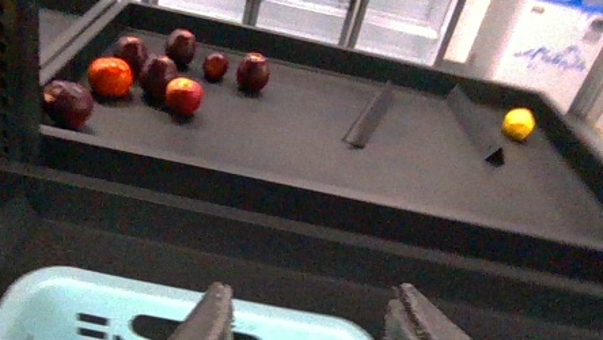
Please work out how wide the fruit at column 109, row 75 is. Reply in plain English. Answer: 3.3 in, roughly.
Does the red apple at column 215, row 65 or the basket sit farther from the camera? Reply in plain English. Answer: The red apple is deeper.
